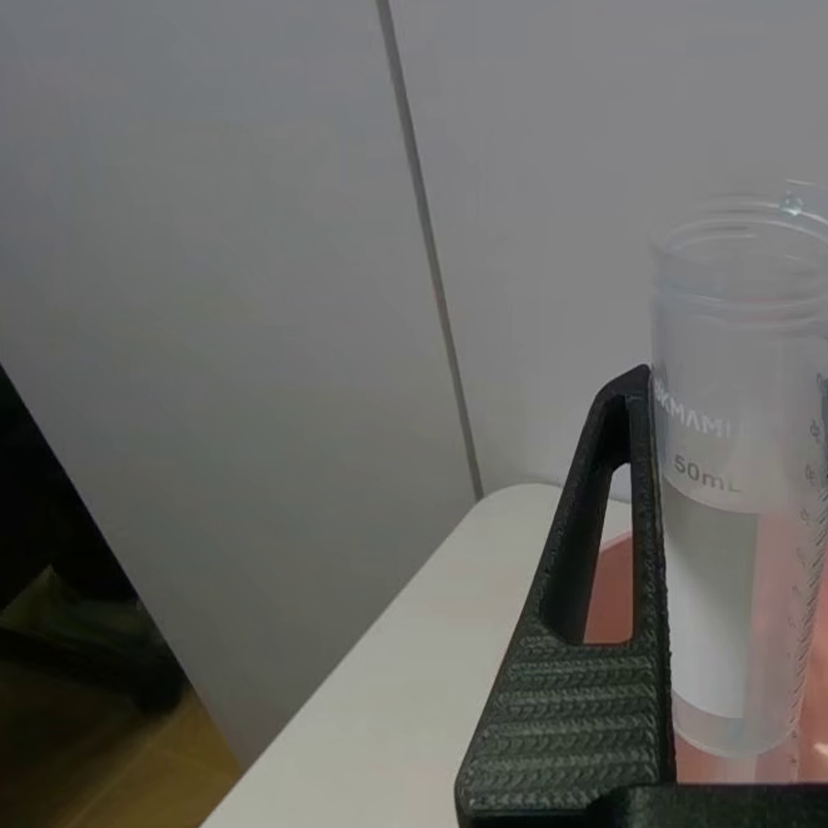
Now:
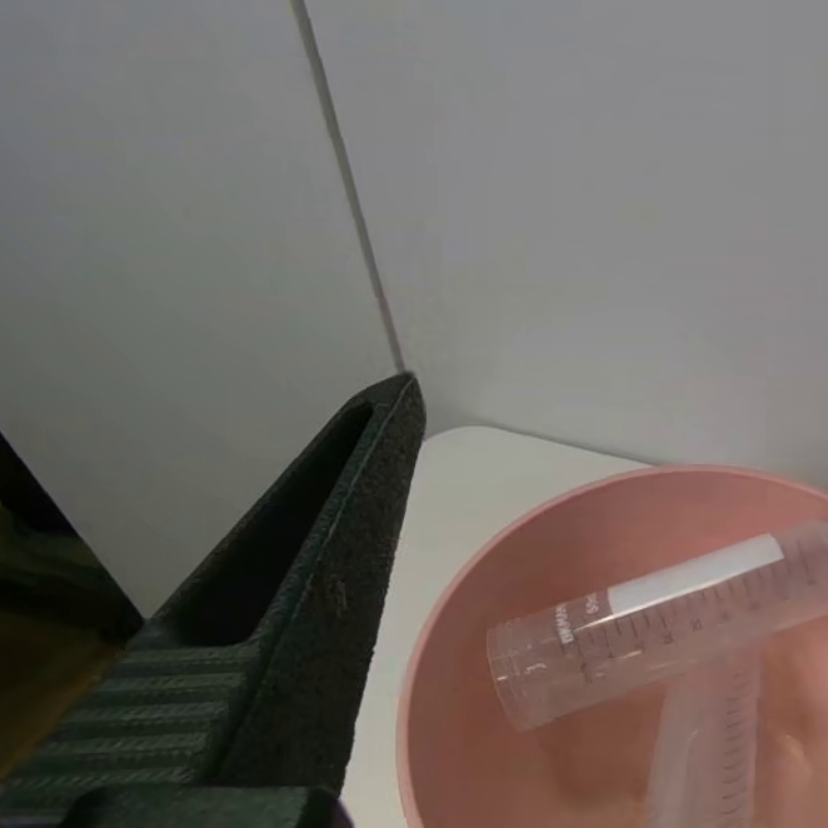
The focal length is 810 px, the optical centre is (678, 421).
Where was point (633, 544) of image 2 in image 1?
hidden
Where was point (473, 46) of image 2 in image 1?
[557, 145]
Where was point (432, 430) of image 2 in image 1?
[494, 486]
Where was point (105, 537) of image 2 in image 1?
[167, 595]
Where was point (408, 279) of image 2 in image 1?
[484, 345]
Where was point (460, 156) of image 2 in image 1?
[539, 237]
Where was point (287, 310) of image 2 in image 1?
[369, 375]
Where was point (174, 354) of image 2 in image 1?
[259, 416]
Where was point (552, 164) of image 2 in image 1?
[620, 243]
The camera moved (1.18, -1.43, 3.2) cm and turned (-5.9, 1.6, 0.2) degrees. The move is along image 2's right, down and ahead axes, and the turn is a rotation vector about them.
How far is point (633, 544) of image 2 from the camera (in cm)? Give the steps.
Match in image 1: hidden, so can't triangulate
Estimated depth ≈ 26.6 cm
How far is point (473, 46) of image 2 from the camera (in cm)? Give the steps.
Match in image 1: (557, 145)
Lens distortion: small
Without the rotation = (557, 145) rotated by (5.9, -1.6, -0.2) degrees = (527, 47)
Parallax in x = 527 - 473 = 54 px
Pixels from centre = 527 - 678 = -151 px
Depth = (focal length * move right - pixels from centre * move ahead) / parallax = (810 * 1.18 - (-151) * 3.2) / 54 = (955.8 - (-483.2)) / 54 = 1439 / 54 = 26.6 cm
